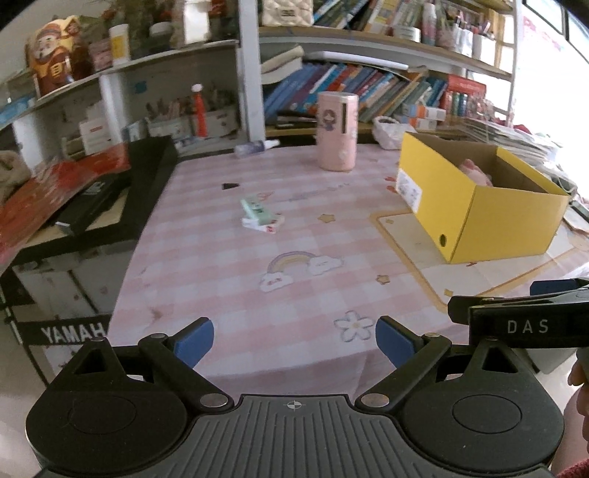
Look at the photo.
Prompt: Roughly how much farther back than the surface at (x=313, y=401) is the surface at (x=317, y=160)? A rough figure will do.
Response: ~559 mm

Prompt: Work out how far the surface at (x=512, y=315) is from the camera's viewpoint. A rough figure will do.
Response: ~120 mm

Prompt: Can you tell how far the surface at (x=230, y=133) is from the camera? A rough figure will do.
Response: ~804 mm

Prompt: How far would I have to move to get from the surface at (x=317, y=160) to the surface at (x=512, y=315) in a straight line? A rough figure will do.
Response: ~565 mm

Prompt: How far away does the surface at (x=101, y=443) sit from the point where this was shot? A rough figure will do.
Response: ~37 mm

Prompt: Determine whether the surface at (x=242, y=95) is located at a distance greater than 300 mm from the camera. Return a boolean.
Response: true

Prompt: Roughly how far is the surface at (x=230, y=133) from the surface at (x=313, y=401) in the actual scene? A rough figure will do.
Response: ~881 mm

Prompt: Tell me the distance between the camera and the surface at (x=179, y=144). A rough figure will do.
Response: ~705 mm

